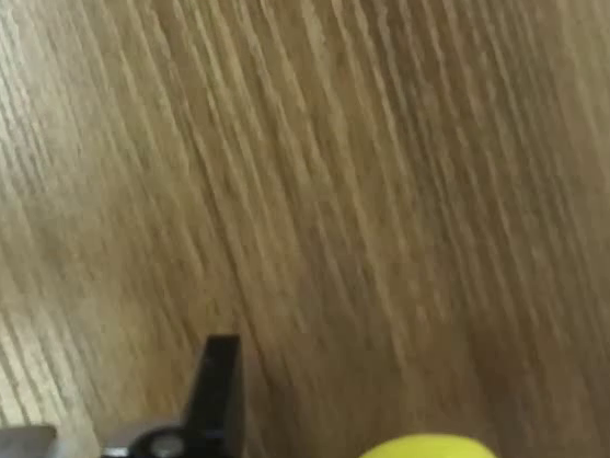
Input: Kindly provide the distance between the spot at (372, 42) and the spot at (360, 239). Use mm. Return JSON.
Output: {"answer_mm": 45}
Input: The spot at (227, 84) is how far from the camera? Use mm. Return JSON.
Output: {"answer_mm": 181}
Input: How far off is the spot at (372, 42) from whoever took this picture? Use mm. Return JSON.
Output: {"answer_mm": 184}
Input: the depth at the spot at (469, 138)? Use mm. Return JSON.
Output: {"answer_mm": 186}
Input: What's the range from the camera to the spot at (333, 361)? Use mm. Return JSON.
Output: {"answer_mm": 181}
Input: Looking at this photo, what's the depth of the spot at (357, 274)? Use mm. Return JSON.
Output: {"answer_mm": 182}
Input: What's the length of the vector from the spot at (587, 80) to the spot at (469, 138)? Use mm. Return JSON.
Output: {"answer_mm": 32}
